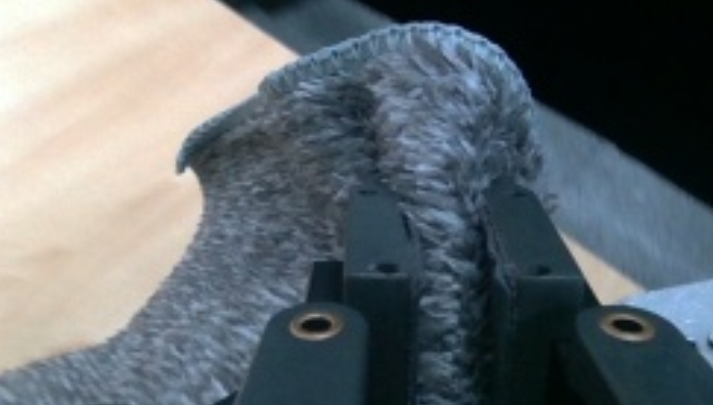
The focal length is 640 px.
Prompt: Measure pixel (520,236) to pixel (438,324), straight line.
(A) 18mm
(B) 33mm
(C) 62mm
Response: A

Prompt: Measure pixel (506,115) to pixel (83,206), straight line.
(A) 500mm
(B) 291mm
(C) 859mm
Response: B

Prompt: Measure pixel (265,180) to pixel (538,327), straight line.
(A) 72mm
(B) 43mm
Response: A

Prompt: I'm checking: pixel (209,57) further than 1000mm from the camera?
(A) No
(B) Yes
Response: A

